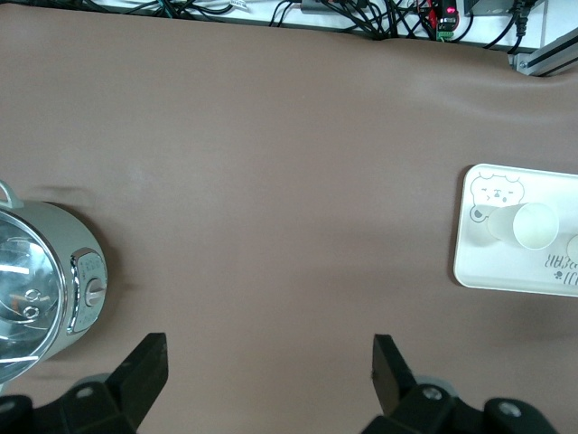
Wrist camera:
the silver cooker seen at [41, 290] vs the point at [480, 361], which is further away the point at [480, 361]
